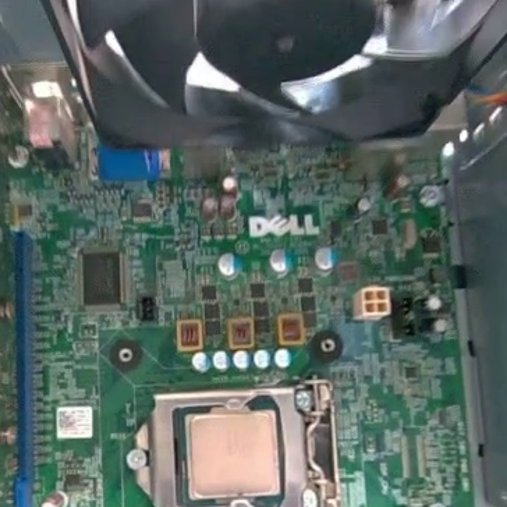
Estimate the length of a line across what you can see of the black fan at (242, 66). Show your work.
Real size ≈ 9.3 cm
Opposite edges: (71, 66), (478, 66)
Apparent size = 478 − 71 = 407 px
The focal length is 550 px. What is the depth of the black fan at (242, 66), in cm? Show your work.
Distance = focal length × real size ÷ apparent size = 550 × 9.3 ÷ 407 = 12.6 cm
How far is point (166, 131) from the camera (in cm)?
15.2
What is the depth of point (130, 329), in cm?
20.5
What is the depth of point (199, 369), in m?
0.20
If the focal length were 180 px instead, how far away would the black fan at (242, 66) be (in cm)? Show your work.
Distance = focal length × real size ÷ apparent size = 180 × 9.3 ÷ 407 = 4.1 cm
